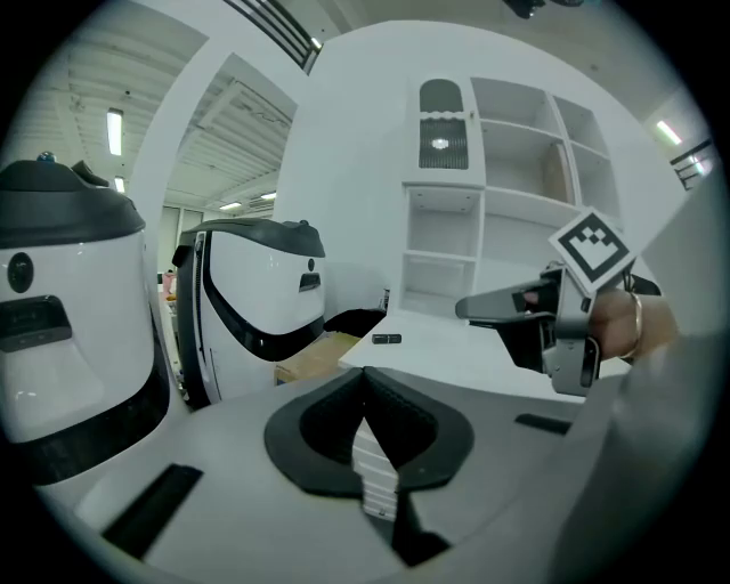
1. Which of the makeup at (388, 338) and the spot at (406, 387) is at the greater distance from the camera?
The makeup at (388, 338), it's more distant.
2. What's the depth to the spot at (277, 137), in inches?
It's about 67.0in away.
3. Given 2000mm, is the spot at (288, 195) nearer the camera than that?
Yes.
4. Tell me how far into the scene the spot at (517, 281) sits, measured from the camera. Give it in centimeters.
Depth: 64.8cm.
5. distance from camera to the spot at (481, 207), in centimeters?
Somewhere near 48.8cm.
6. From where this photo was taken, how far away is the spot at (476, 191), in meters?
0.485m.
